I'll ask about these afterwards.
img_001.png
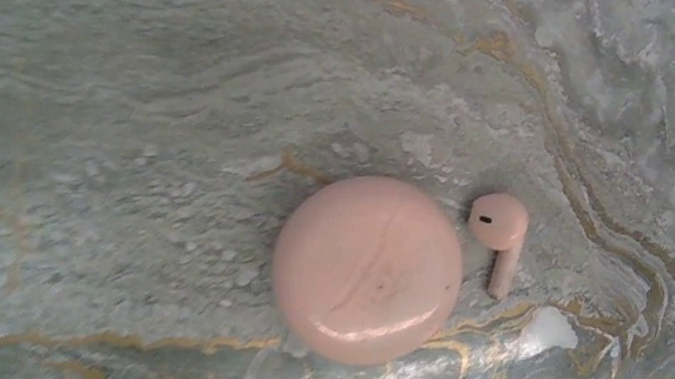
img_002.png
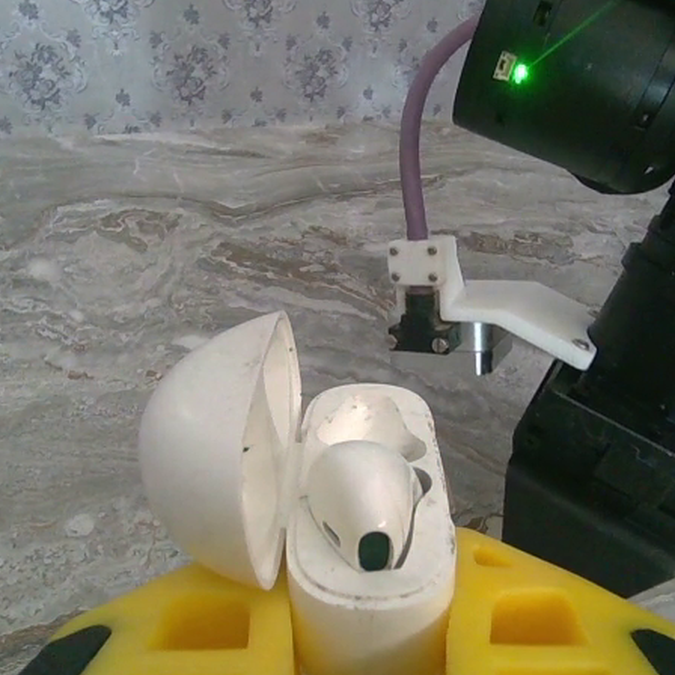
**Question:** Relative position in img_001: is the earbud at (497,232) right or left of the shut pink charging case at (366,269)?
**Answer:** Right

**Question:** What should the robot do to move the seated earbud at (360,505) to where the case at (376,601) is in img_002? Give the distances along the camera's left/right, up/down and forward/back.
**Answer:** 0.2 cm to the right, 0.9 cm down, 0.4 cm back

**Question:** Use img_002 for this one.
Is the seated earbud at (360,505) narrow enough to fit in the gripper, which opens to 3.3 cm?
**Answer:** Yep

